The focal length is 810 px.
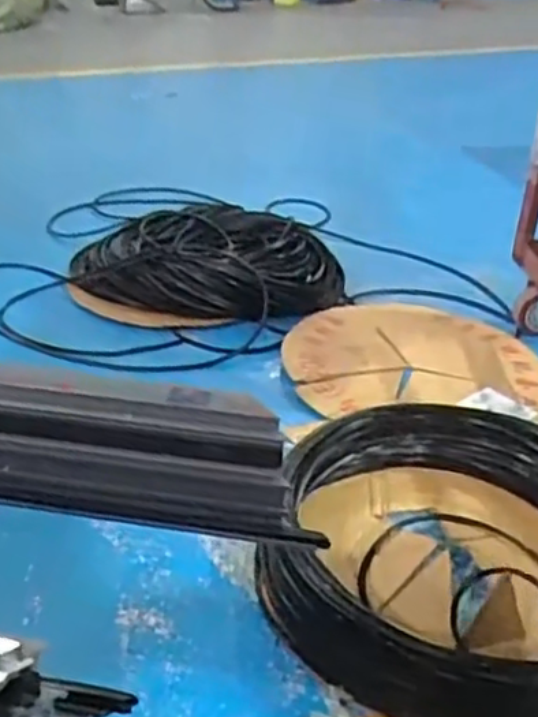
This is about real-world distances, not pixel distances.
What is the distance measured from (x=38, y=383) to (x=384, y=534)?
0.707m

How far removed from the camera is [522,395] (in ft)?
4.585

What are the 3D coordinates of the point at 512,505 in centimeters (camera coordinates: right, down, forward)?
(34.0, 20.6, 114.8)

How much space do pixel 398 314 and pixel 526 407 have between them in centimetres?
35.3

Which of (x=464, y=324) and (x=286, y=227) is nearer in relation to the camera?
(x=464, y=324)

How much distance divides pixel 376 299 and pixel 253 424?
1251 mm

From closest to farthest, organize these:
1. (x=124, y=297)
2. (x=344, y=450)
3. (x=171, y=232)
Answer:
(x=344, y=450), (x=124, y=297), (x=171, y=232)

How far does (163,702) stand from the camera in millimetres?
858

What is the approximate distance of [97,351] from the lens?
4.783 feet

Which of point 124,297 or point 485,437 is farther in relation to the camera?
point 124,297

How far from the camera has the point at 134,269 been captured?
5.136 feet

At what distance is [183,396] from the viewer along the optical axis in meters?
0.449

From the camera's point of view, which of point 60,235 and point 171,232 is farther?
point 60,235

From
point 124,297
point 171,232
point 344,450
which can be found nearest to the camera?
point 344,450

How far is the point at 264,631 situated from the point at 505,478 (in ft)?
1.430

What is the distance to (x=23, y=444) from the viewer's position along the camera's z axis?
46.8 cm

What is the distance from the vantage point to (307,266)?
64.26 inches

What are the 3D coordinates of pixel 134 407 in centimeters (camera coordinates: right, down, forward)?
(-7.5, 2.8, 44.8)

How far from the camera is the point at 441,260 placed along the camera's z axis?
1.908 meters

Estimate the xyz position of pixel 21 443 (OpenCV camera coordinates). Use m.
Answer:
(-0.146, 0.050, 0.468)

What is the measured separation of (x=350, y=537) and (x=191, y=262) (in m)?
0.694

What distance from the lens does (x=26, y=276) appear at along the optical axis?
171.8 cm

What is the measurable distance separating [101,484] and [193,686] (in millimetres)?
503
